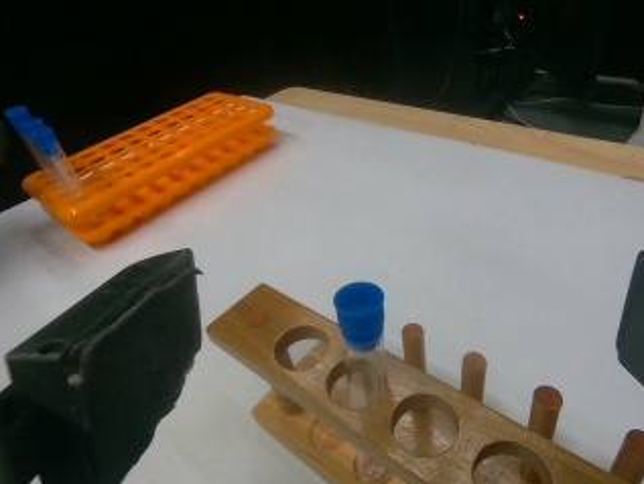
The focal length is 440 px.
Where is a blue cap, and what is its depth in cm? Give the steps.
Pixel: (358, 299)
Endpoints: (358, 283), (358, 348)
Span in pixels = 348 - 283 = 65 px
Physical span ≈ 2.1 cm
Depth = focal length × physical span / span in pixels = 440 × 2.1 / 65 = 14.2 cm
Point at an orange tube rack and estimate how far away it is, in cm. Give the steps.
Pixel: (141, 169)
Endpoints: (54, 215), (271, 113)
Span in pixels = √((271 - 54)² + (215 - 113)²) = 240 px
Physical span ≈ 23.5 cm
Depth = focal length × physical span / span in pixels = 440 × 23.5 / 240 = 43.1 cm
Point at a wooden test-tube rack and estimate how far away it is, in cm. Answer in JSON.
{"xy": [476, 438], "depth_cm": 14.2}
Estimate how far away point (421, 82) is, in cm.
162.5
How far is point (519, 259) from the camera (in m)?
0.322
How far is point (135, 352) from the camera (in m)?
0.066
